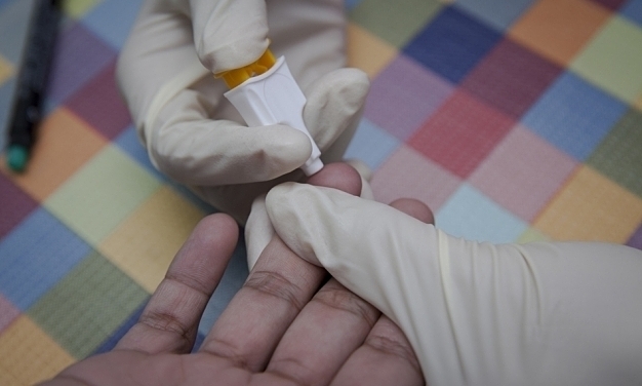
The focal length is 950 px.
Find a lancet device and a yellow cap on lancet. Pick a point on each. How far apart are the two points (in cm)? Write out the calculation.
Lancet device: pixel (271, 99), depth ≈ 30.5 cm
Yellow cap on lancet: pixel (248, 70), depth ≈ 30.6 cm
Offset in the image plane ≈ 1.2 cm
Depth offset = 30.6 - 30.5 = 0.1 cm
Straight-line distance = √(offset in the image plane² + depth offset²) = √(1.2² + 0.1²) = 1.2 cm
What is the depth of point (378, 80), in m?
0.39
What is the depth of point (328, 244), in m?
0.30
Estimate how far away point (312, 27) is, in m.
0.36
